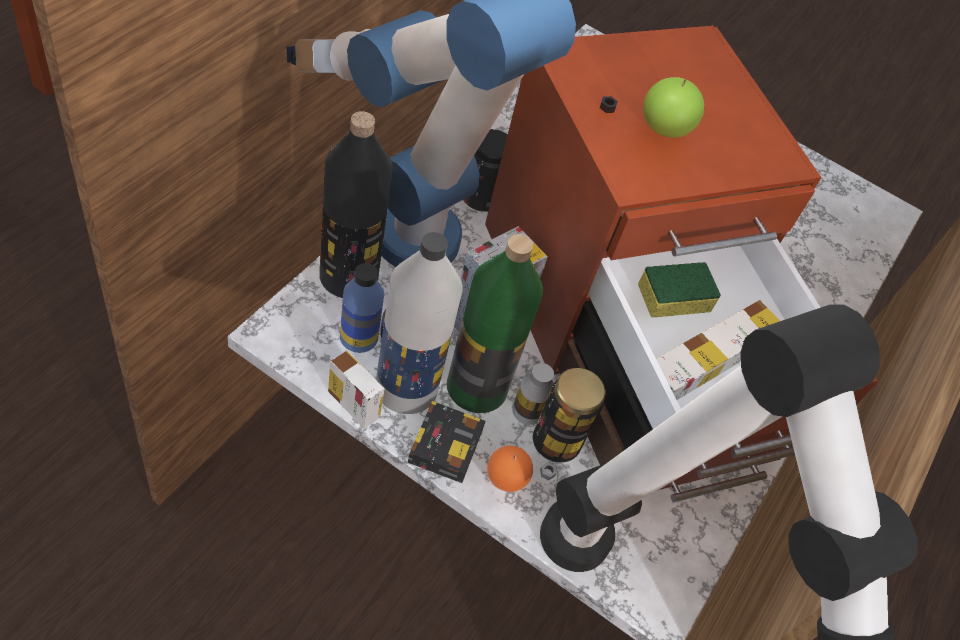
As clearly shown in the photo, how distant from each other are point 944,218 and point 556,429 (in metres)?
2.291

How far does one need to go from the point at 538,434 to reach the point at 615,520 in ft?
0.645

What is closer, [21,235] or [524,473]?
[524,473]

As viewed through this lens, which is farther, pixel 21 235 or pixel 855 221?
pixel 21 235

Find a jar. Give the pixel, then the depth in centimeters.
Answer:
(569, 414), 122.1 centimeters

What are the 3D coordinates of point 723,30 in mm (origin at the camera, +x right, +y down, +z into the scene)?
(866, -1030, 3443)

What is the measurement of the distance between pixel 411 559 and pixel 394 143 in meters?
0.893

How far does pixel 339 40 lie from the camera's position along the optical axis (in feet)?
4.573

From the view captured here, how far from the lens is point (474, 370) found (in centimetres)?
126.7

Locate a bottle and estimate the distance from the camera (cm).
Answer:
(361, 310), 129.2 cm

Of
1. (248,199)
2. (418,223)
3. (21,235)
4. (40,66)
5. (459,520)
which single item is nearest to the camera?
(418,223)

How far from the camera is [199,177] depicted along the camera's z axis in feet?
4.941

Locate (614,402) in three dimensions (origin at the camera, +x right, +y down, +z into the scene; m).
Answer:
(0.173, 0.106, 1.244)

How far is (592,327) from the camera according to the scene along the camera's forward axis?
49.96 inches

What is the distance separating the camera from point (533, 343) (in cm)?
143.2

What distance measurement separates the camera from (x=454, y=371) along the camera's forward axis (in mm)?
1310

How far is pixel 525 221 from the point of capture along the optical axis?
1392 mm

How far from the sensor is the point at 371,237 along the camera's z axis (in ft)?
4.355

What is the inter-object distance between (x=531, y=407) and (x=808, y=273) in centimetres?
59.6
